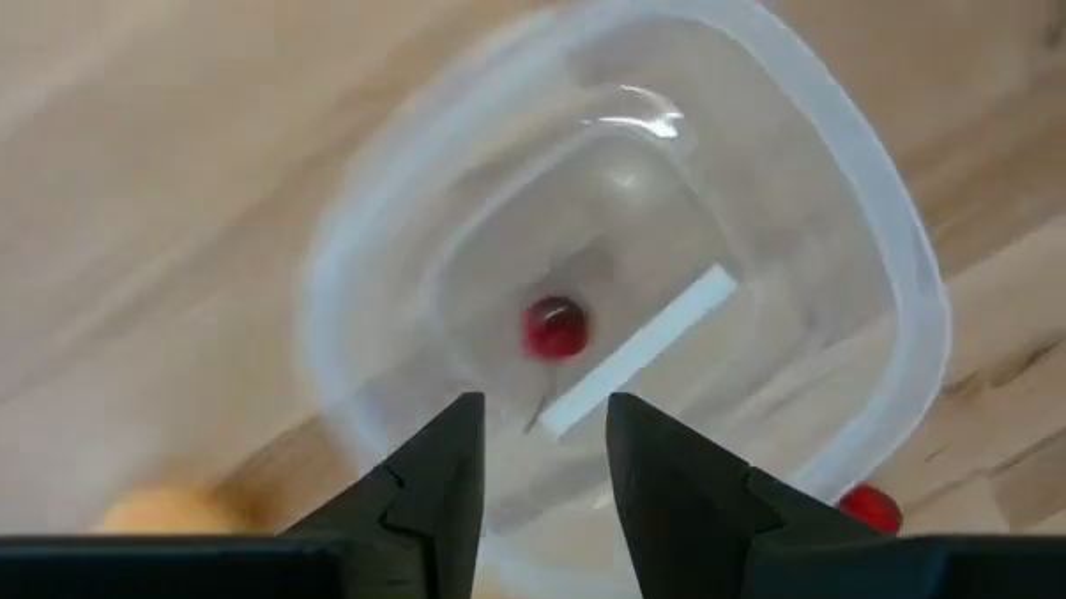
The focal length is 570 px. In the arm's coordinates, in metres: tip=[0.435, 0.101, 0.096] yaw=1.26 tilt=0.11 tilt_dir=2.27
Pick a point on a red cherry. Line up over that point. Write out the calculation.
Red cherry: at (557, 326)
Where the gripper would land: (516, 304)
Gap right in the image ≈ 0.014 m
Gap up in the image ≈ -0.007 m
Image right, in the arm's axes = (cos(yaw), sin(yaw)) = (cos(1.26), sin(1.26)) = (0.306, 0.952)
Image up, in the arm's axes = (-sin(yaw), cos(yaw)) = (-0.952, 0.306)
Move = gap right × image right + gap up × image up = 0.014 × (0.306, 0.952) + (-0.007) × (-0.952, 0.306) = (0.011, 0.011) m
Goal = tip + move = (0.435, 0.101) + (0.011, 0.011) = (0.446, 0.112) m
Distance to move = √(0.011² + 0.011²) = 0.016 m
Lined up already (within 0.02 m)? 0.016 < 0.02, so yes
